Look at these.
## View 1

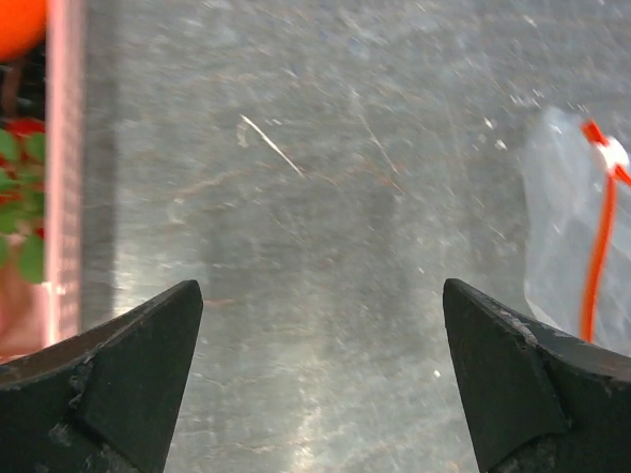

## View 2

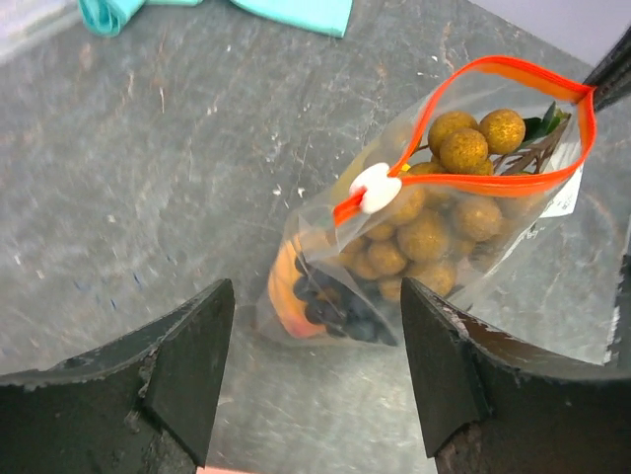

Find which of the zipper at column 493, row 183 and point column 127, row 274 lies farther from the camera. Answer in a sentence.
Comparing the zipper at column 493, row 183 with point column 127, row 274, the object at greater depth is point column 127, row 274.
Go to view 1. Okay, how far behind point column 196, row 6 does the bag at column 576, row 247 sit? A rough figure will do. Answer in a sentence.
Behind point column 196, row 6, at a greater camera distance, sits the bag at column 576, row 247, by 4 in.
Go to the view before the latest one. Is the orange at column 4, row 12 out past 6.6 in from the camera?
yes
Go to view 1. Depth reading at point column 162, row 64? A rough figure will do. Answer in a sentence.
Point column 162, row 64 lies at roughly 13 in from the camera.
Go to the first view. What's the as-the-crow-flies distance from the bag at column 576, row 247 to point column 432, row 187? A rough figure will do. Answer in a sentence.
In the real scene, the bag at column 576, row 247 and point column 432, row 187 are separated by 7 in, point to point.
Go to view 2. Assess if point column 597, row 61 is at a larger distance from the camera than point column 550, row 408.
yes
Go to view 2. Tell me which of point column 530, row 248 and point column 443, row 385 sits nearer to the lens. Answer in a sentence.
Of point column 530, row 248 and point column 443, row 385, the camera is closer to point column 443, row 385.
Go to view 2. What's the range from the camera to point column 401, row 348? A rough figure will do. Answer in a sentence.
From the look of it, point column 401, row 348 is 14 in from the camera.
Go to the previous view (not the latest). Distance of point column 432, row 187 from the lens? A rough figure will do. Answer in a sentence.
From the lens, point column 432, row 187 is about 15 in away.
